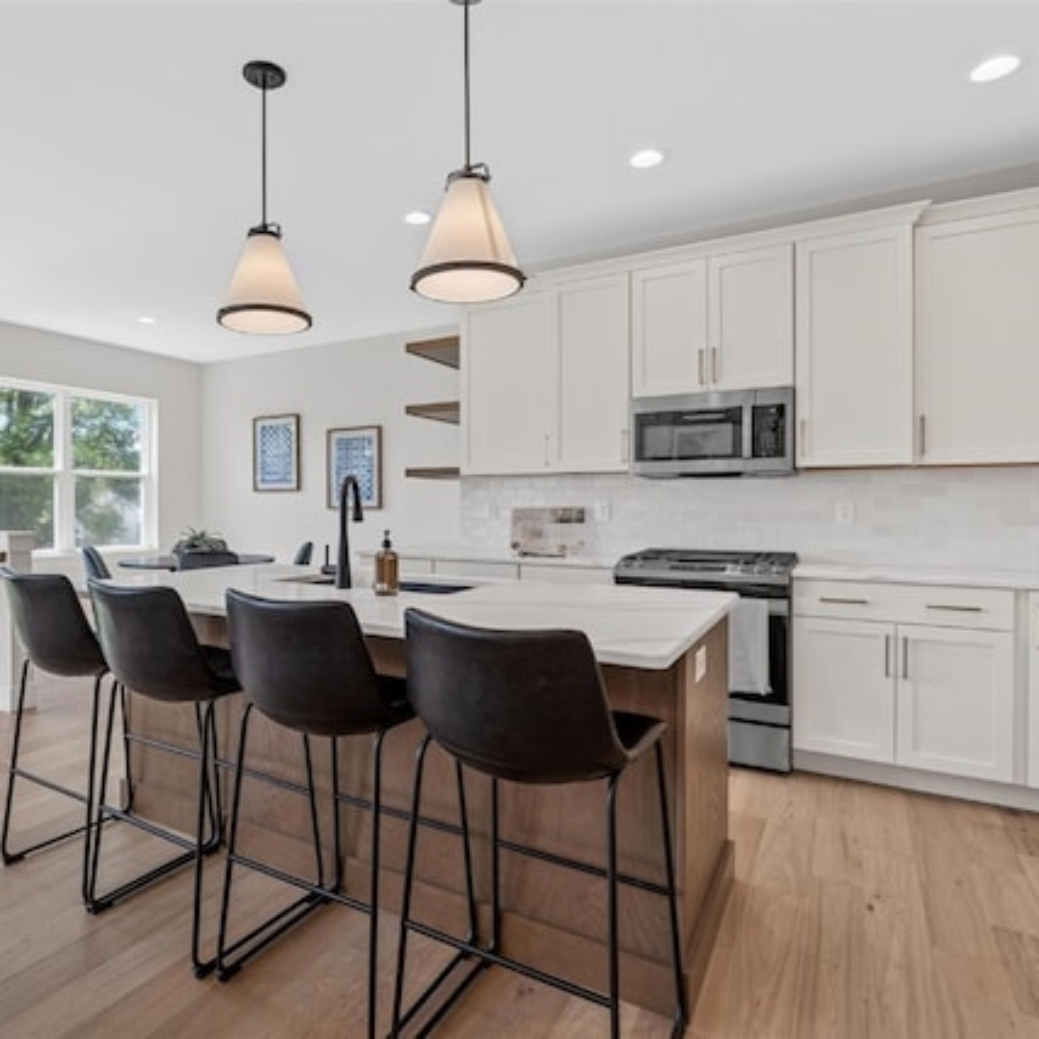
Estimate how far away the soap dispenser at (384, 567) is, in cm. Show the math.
Edges: (386, 530), (385, 596)
Real span ≈ 20.8 cm
Apparent span = sqrt((386 - 385)^2 + (596 - 530)^2) = 66 px
Focal length ≈ 750 px
Distance = focal length * real span / apparent span = 750 * 20.8 / 66 = 236.4 cm
